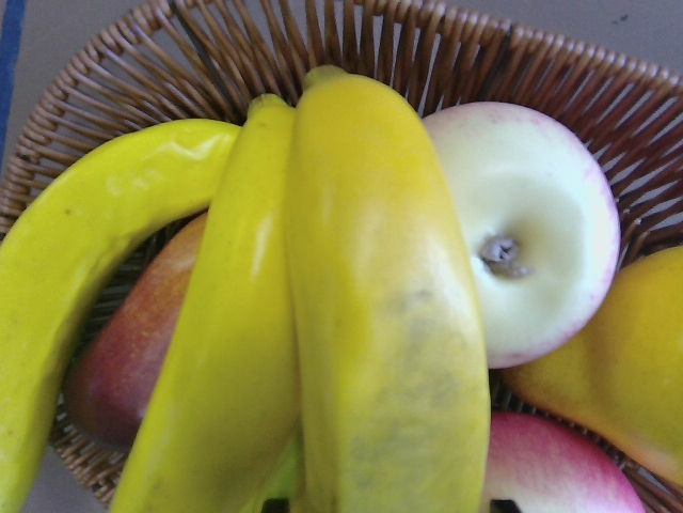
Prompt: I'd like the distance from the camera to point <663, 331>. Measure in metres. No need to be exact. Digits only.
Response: 0.13

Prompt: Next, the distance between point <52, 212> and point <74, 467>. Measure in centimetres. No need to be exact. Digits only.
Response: 11

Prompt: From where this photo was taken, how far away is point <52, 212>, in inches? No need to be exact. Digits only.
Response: 7

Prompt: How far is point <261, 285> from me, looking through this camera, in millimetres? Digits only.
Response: 121

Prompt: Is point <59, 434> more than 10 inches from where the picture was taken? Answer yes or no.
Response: No.

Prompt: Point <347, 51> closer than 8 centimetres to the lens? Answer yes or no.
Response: No.

